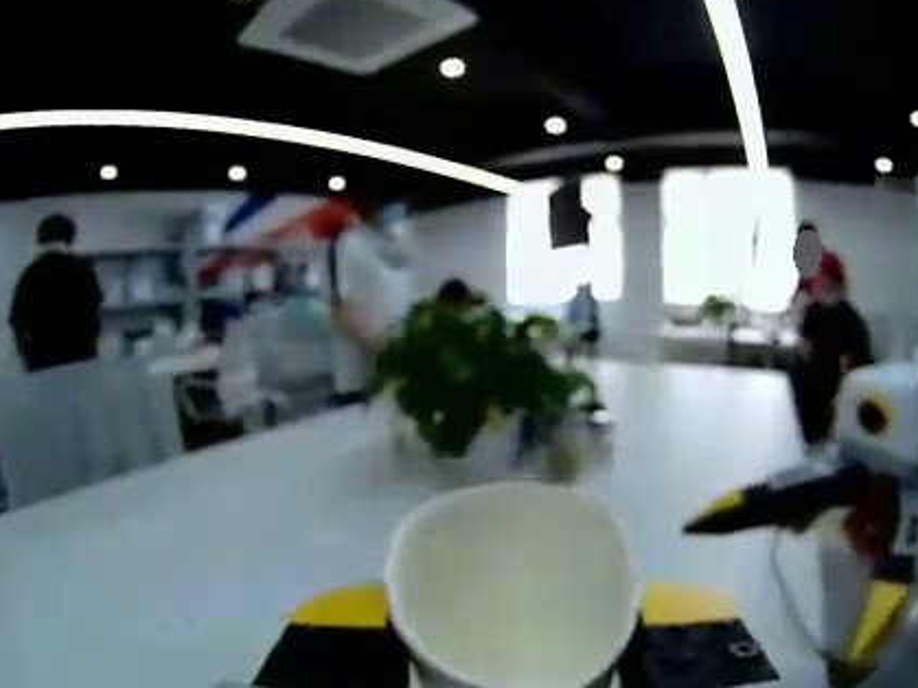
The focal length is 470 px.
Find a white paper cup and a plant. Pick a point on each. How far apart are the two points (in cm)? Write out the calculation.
White paper cup: pixel (509, 575), depth ≈ 10.7 cm
Plant: pixel (465, 367), depth ≈ 69.6 cm
Offset in the image plane ≈ 9.0 cm
Depth offset = 69.6 - 10.7 = 58.9 cm
Straight-line distance = √(offset in the image plane² + depth offset²) = √(9.0² + 58.9²) = 59.6 cm
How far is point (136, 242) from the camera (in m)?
3.564
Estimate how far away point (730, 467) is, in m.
0.774
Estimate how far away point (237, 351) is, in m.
2.321
